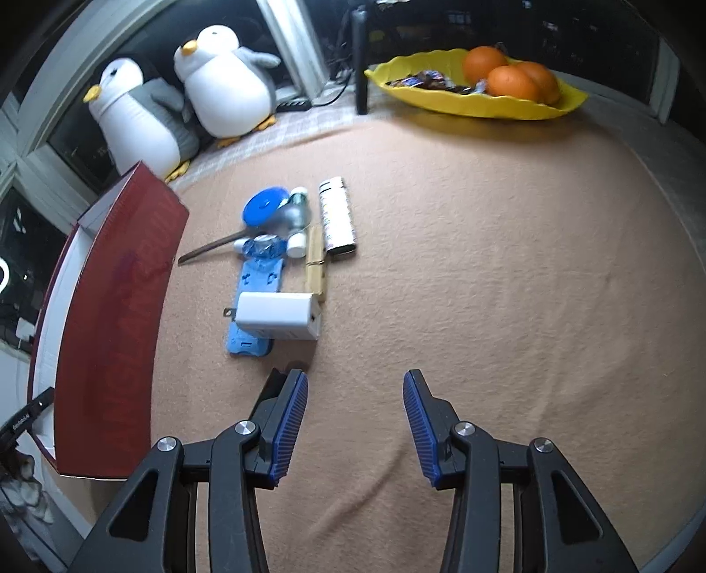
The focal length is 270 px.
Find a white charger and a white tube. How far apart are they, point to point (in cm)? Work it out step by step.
White charger: pixel (278, 315), depth: about 15.3 cm
White tube: pixel (338, 216), depth: about 20.9 cm
Difference across the image: about 8.3 cm
Depth difference = 20.9 - 15.3 = 5.6 cm
Total distance = sqrt(difference across the image^2 + depth difference^2) = sqrt(8.3^2 + 5.6^2) = 10.0 cm
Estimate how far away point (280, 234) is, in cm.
20.9
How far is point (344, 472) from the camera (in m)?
0.143
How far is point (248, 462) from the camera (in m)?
0.066
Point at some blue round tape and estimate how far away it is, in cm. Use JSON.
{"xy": [263, 207], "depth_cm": 23.0}
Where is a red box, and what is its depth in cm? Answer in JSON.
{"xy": [119, 318], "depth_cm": 17.0}
